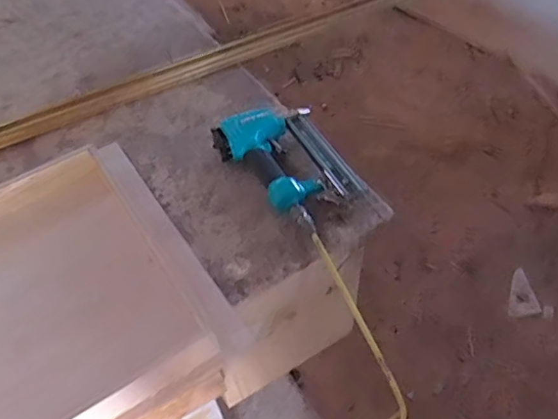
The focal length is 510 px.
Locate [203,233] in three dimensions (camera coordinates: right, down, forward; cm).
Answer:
(-11.2, 3.5, 75.6)

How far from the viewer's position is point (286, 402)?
135.1 cm

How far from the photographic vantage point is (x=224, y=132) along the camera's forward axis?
80.7 cm

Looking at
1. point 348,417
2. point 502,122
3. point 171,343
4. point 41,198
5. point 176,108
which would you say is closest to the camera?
point 171,343

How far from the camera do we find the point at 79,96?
0.98m

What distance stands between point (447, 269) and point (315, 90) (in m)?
0.96

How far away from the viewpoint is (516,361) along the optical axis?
1462mm

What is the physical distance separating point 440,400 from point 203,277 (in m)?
0.98

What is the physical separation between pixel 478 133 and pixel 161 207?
1.58 meters

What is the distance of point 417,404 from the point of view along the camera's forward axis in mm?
1387

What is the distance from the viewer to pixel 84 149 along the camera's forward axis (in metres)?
0.80

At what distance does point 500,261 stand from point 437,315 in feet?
1.02

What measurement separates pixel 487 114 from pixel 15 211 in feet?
5.76

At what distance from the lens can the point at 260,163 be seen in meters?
0.81

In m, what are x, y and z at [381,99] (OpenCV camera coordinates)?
(0.429, -0.461, 2.157)

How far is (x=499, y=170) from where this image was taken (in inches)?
74.91

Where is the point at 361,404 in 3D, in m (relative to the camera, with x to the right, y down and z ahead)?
(0.217, 0.514, 1.347)

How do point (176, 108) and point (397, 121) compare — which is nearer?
point (176, 108)

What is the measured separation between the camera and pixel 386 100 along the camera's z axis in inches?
84.64

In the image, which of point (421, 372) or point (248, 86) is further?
point (421, 372)

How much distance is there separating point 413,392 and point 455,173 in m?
0.77

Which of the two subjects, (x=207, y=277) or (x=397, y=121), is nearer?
(x=207, y=277)

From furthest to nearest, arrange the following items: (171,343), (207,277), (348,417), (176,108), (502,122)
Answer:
1. (502,122)
2. (348,417)
3. (176,108)
4. (207,277)
5. (171,343)
